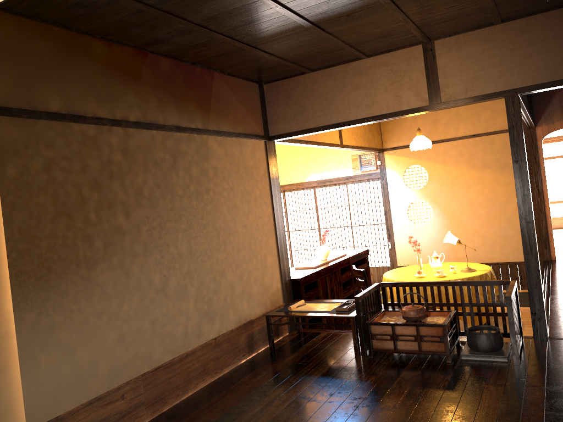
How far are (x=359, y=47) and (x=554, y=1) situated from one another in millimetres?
1490

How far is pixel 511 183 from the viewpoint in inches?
296

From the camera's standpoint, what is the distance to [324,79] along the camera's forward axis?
4.76m

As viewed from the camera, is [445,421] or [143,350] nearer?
[445,421]

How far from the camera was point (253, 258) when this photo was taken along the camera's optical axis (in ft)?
15.1

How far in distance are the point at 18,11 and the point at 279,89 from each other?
2693 millimetres

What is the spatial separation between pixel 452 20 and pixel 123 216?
2.88 meters

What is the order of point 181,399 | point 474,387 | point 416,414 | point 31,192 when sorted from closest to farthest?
point 31,192 < point 416,414 < point 474,387 < point 181,399

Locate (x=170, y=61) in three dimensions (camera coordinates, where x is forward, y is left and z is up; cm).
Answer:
(389, 88, 108)

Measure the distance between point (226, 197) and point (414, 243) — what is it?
3.05 m

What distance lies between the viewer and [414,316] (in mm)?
3894

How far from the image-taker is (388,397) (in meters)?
3.21

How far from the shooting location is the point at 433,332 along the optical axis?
3738mm

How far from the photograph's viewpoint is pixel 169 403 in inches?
136

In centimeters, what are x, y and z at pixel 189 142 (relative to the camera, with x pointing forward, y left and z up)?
(399, 75, 44)

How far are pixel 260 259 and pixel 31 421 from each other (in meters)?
2.47

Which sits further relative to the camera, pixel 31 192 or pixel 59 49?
pixel 59 49

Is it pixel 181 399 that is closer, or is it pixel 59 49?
pixel 59 49

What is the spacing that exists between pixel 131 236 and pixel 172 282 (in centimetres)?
52

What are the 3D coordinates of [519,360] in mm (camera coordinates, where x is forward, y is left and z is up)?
(3578, -1750, -1200)

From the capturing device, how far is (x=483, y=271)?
5.76 metres

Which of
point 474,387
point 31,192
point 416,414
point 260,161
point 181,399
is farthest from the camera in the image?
point 260,161

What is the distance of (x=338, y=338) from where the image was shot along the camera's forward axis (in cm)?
465
